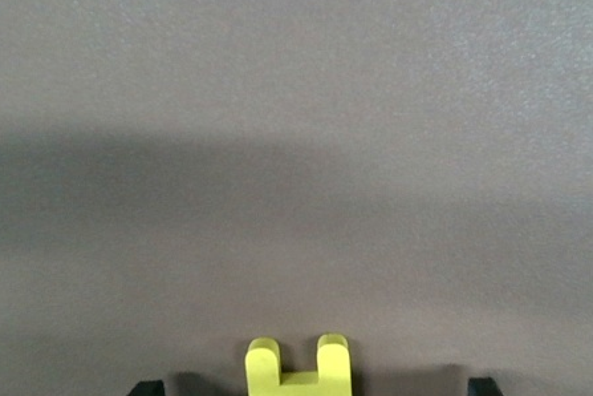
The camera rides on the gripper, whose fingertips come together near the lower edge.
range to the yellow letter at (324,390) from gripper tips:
2 cm
